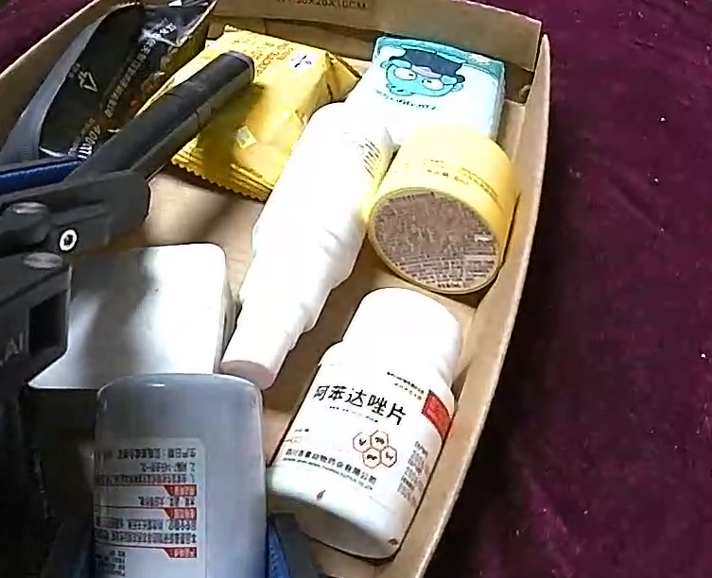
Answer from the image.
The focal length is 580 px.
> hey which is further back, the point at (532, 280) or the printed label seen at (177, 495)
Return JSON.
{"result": "point at (532, 280)"}
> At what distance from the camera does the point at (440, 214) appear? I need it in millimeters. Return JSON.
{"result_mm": 153}
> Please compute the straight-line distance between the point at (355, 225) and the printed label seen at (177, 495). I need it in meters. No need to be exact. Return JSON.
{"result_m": 0.09}
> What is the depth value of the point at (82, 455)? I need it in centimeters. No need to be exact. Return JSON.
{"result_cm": 12}
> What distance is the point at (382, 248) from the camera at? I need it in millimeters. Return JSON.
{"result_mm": 171}
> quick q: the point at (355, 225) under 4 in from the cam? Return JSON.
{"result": false}
